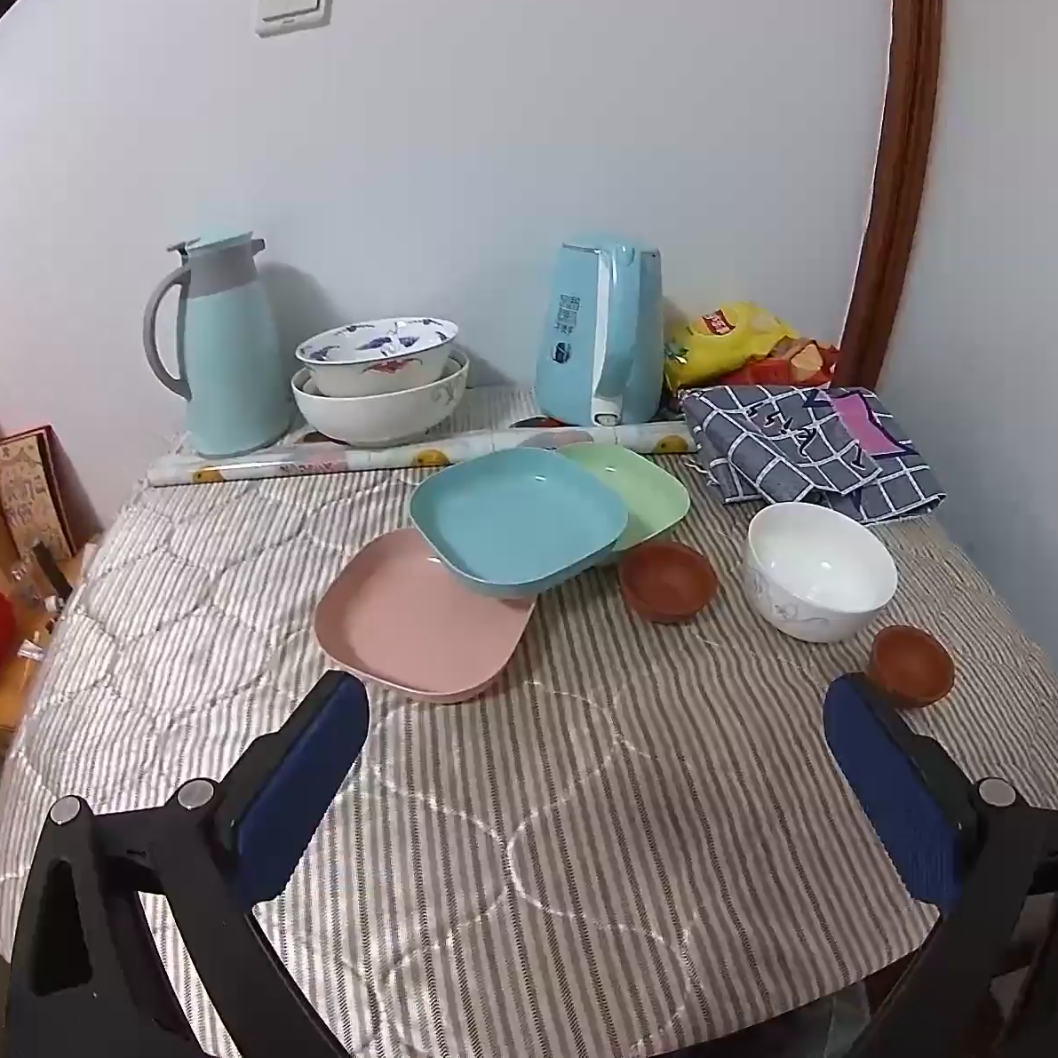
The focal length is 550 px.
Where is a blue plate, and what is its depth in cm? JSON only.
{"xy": [515, 522], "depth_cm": 40.6}
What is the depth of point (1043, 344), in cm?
44.7
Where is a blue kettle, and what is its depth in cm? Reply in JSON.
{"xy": [599, 361], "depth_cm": 53.5}
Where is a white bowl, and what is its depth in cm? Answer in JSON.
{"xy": [821, 575], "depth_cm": 41.3}
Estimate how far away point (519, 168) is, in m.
0.537
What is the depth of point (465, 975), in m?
0.189
